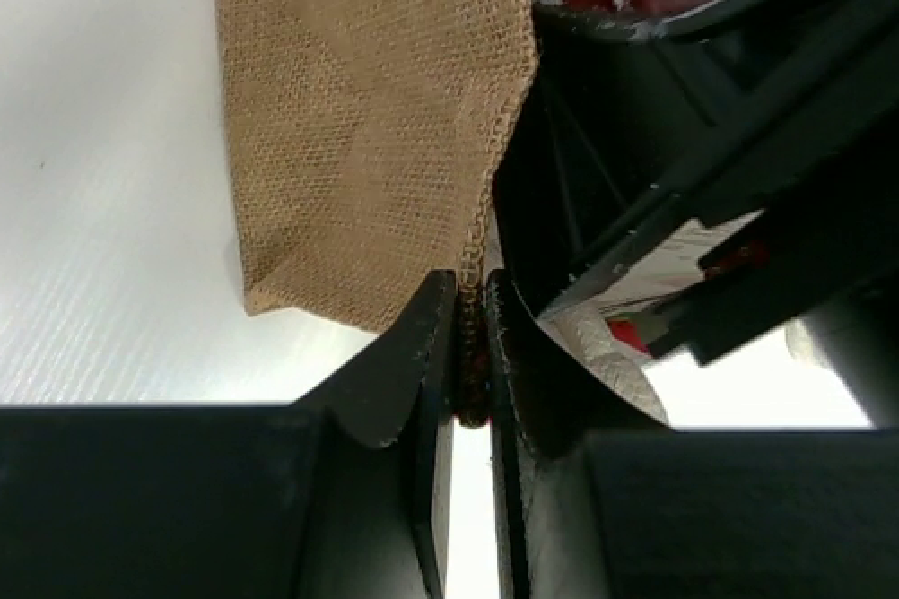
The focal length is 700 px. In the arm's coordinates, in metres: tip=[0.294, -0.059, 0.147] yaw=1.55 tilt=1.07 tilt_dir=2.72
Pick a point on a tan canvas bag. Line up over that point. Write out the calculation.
Tan canvas bag: pixel (365, 90)
Where the gripper would land: (381, 282)
Error right in the image ~ -0.003 m
Error up in the image ~ 0.051 m
Image right, in the arm's axes = (cos(yaw), sin(yaw)) = (cos(1.55), sin(1.55)) = (0.021, 1.000)
Image up, in the arm's axes = (-sin(yaw), cos(yaw)) = (-1.000, 0.021)
Move = error right * image right + error up * image up = -0.003 * (0.021, 1.000) + 0.051 * (-1.000, 0.021) = (-0.051, -0.002) m
Goal = tip + move = (0.294, -0.059) + (-0.051, -0.002) = (0.243, -0.061) m
Length of the move = sqrt((-0.051)**2 + (-0.002)**2) = 0.051 m
Lined up before the move (within 0.02 m)? 0.051 >= 0.02, so no
